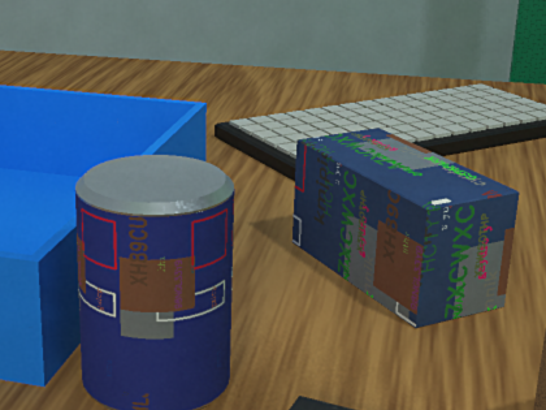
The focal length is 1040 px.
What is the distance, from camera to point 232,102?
1.01m

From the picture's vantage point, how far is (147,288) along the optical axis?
46.0 centimetres

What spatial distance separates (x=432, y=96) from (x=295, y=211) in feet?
1.15

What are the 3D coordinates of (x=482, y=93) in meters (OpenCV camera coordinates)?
(0.197, -0.105, 1.004)

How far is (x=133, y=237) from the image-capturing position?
0.45 m

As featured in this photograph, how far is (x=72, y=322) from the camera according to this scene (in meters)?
0.54

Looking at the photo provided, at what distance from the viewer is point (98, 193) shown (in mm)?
458

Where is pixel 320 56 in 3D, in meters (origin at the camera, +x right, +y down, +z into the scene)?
(0.130, -0.411, 2.912)

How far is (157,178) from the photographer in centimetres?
47.8

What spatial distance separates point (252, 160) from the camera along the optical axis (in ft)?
2.79

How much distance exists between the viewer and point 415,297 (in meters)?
0.58

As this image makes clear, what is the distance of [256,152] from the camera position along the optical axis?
33.27 inches

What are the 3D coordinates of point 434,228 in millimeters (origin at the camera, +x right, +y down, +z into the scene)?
(87, 13, 569)
